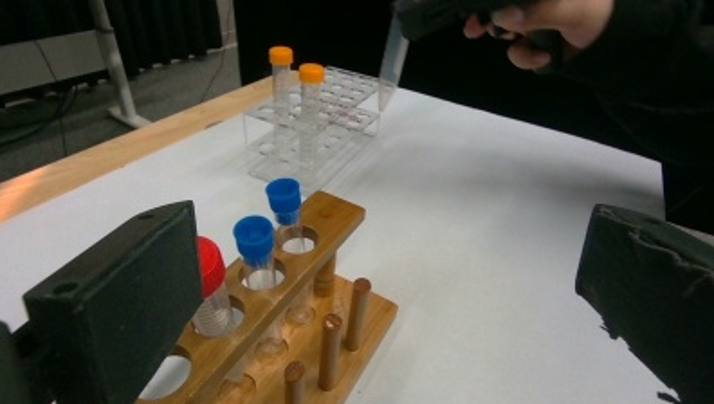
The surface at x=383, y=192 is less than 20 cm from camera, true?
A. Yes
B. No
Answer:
B
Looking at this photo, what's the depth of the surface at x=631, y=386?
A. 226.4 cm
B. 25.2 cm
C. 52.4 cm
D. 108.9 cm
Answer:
B
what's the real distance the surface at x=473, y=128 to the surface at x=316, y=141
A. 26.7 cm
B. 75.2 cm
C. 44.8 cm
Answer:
A
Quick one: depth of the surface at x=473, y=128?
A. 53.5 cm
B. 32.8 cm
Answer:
A
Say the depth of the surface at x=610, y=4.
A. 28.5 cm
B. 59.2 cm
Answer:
A
